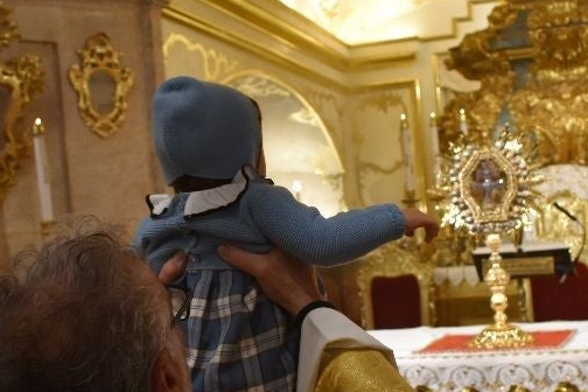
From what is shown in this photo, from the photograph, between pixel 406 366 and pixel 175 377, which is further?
pixel 406 366

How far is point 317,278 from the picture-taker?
1.83 metres

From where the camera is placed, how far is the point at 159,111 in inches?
68.6

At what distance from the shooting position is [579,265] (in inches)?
253

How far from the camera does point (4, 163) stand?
5.12 m

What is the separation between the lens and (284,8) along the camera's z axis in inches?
354

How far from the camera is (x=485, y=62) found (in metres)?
10.6

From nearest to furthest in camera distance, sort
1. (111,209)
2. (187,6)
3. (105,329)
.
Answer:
(105,329) < (111,209) < (187,6)

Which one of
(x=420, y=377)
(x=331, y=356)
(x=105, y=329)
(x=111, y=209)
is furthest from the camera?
(x=111, y=209)

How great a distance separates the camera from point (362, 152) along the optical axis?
11.5 meters

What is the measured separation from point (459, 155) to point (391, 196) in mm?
7412

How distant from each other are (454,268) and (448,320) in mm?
392

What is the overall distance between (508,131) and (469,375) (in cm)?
99

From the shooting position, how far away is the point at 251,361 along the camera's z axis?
5.52 ft

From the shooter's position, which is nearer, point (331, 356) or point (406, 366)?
point (331, 356)

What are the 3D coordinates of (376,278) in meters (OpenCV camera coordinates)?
(0.59, 0.59, 7.26)

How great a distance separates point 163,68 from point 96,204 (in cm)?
85

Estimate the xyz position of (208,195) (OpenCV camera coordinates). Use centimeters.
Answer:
(-14, 0, 175)

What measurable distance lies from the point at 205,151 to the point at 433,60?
32.4 ft

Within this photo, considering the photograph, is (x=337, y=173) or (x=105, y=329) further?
(x=337, y=173)

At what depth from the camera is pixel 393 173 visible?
1138cm

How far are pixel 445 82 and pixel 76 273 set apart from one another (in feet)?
34.6

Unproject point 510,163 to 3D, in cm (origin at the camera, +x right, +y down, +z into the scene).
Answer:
(84, -12, 396)
